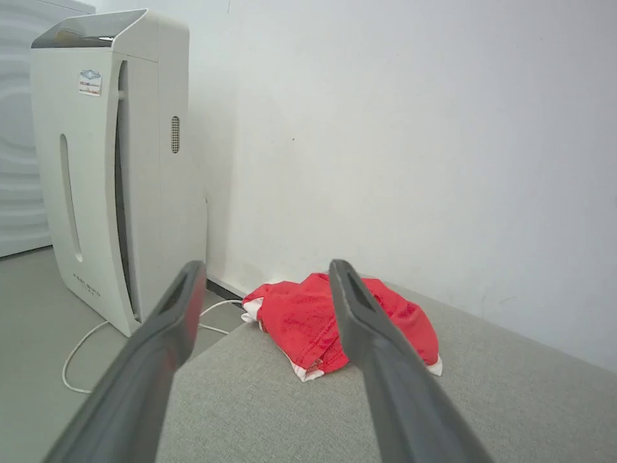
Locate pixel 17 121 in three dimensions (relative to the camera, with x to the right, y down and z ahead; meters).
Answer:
(-0.978, -0.371, 0.947)

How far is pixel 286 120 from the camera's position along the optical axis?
2.668 ft

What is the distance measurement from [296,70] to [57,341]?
3.129ft

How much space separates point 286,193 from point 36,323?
81.3cm

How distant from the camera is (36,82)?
71.9 cm

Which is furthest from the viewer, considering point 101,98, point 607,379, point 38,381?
point 38,381

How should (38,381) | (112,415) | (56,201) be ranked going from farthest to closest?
(56,201)
(38,381)
(112,415)

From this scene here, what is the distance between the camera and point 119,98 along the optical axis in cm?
60.9

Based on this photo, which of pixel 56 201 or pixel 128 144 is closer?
pixel 128 144

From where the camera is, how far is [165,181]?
29.71 inches

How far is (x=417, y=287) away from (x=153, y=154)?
67.7cm

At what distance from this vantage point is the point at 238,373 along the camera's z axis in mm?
369

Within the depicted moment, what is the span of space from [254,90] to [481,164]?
57.3cm

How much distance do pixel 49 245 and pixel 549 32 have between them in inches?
64.93

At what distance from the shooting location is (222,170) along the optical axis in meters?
0.974

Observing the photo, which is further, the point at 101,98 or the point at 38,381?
the point at 38,381

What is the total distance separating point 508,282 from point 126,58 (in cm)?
87.0

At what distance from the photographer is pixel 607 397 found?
0.408m

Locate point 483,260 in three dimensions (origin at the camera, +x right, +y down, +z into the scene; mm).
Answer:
(349, 57, 672)

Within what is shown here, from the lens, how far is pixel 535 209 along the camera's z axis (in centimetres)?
60.6

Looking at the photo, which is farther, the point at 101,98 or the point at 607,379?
the point at 101,98

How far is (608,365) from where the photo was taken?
23.86 inches

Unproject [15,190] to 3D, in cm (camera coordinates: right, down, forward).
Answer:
(-103.2, -14.3, 100.5)
